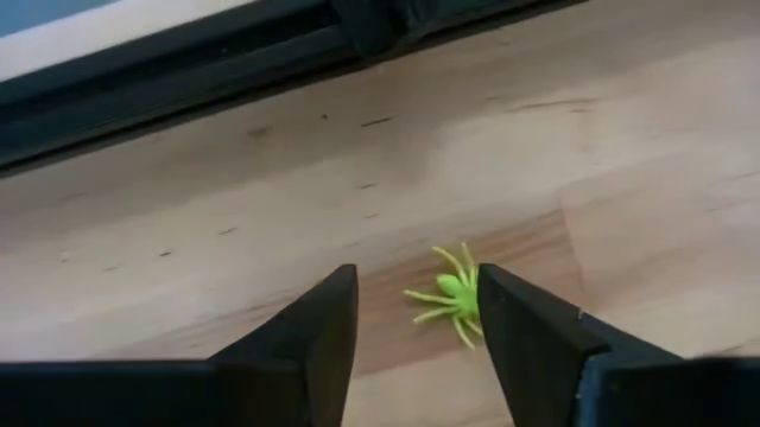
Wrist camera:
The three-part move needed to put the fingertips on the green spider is 12 mm right, 10 mm down and 12 mm forward.
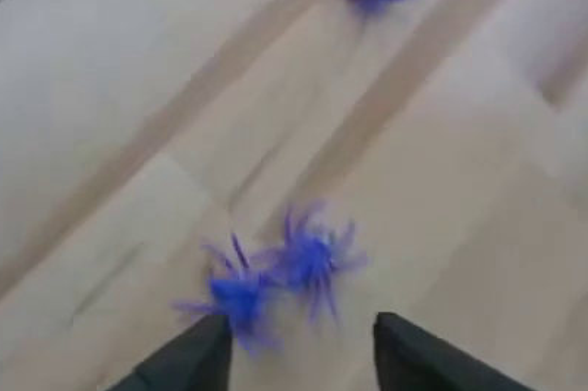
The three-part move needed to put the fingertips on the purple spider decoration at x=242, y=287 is 16 mm left, 0 mm up and 27 mm forward.
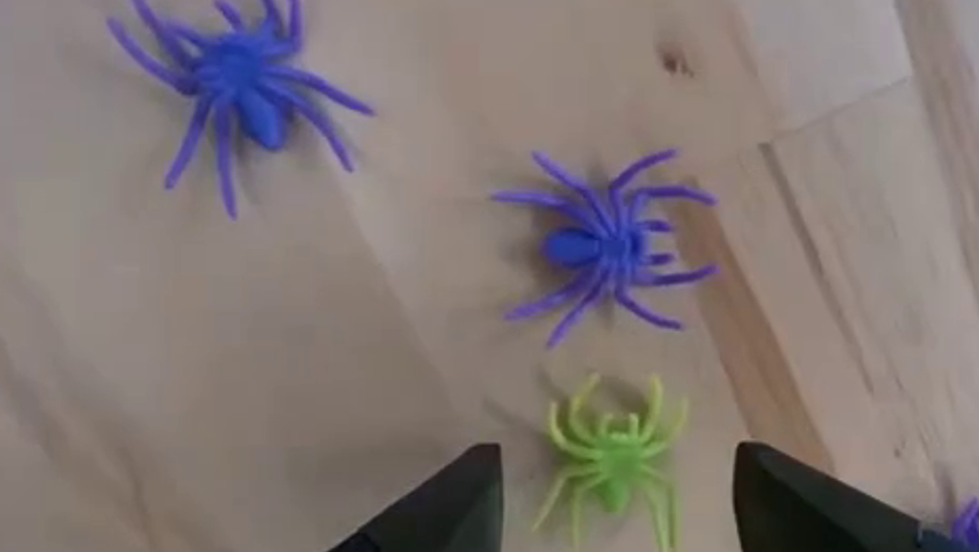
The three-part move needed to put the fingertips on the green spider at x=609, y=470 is 3 mm left, 5 mm down and 8 mm forward.
